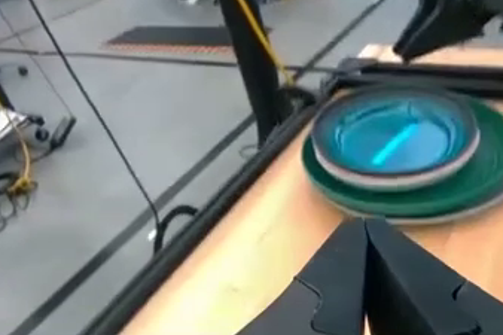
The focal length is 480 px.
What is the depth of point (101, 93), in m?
3.48
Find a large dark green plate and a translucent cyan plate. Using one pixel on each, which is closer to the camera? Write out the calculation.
Large dark green plate: pixel (484, 182), depth ≈ 51.2 cm
Translucent cyan plate: pixel (395, 136), depth ≈ 59.3 cm
Compare the depths: 51.2 < 59.3
Closer: large dark green plate
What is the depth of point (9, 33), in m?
4.88
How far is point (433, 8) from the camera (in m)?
0.50
